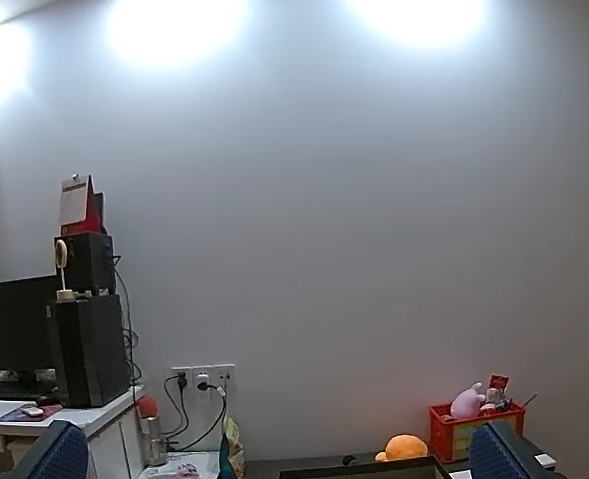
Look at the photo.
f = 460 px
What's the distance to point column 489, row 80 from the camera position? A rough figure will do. Approximately 177 centimetres.
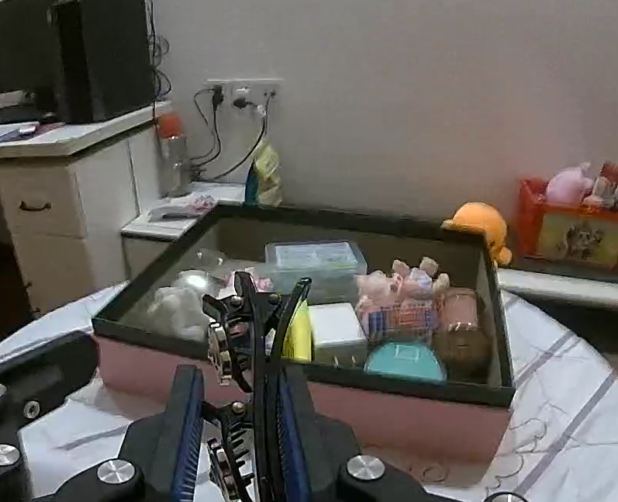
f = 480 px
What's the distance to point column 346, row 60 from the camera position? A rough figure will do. Approximately 129 centimetres.
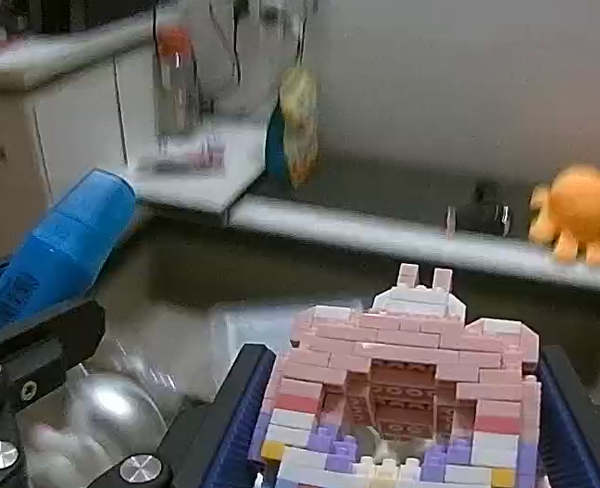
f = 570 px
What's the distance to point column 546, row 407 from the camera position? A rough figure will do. Approximately 9 centimetres.
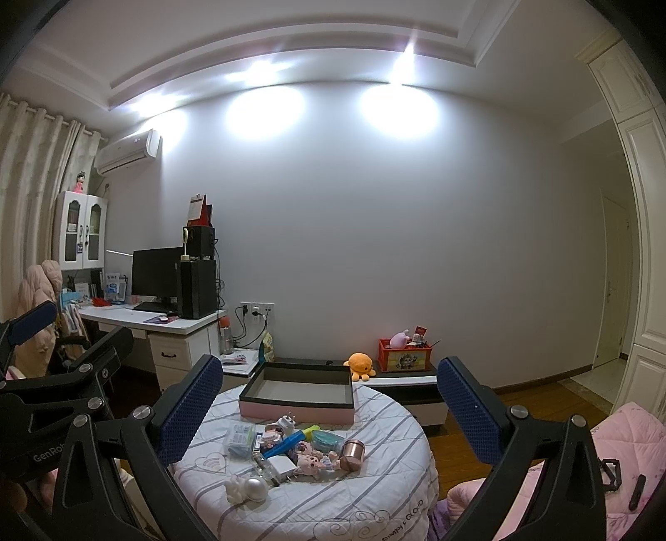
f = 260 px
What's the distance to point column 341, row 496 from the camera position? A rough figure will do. Approximately 31 centimetres.
